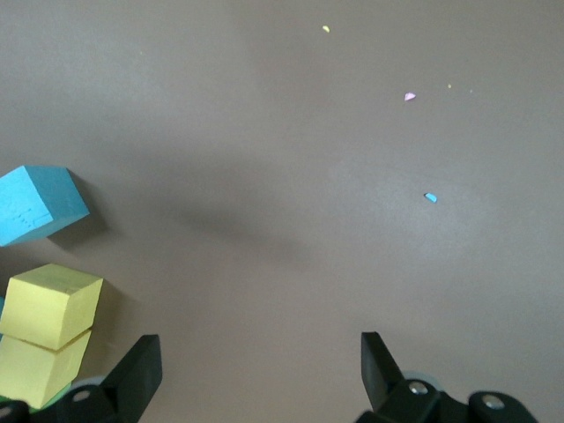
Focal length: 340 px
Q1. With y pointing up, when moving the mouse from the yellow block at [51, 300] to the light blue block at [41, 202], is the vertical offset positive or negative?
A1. positive

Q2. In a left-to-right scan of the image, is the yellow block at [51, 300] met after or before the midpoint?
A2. before

